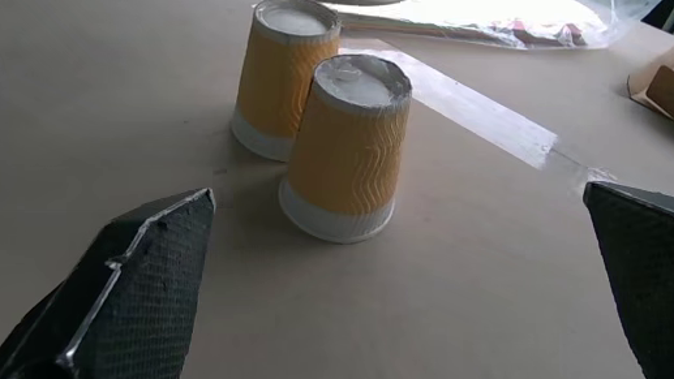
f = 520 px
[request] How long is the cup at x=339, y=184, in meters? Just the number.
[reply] 0.100
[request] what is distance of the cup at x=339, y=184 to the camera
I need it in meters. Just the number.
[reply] 0.262
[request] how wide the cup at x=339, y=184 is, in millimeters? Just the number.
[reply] 54
